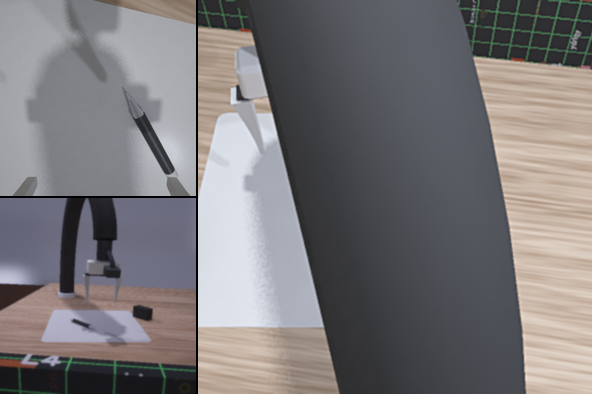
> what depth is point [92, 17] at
15.6 cm.
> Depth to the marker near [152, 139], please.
17.2 cm.
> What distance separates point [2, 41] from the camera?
16.3 cm.
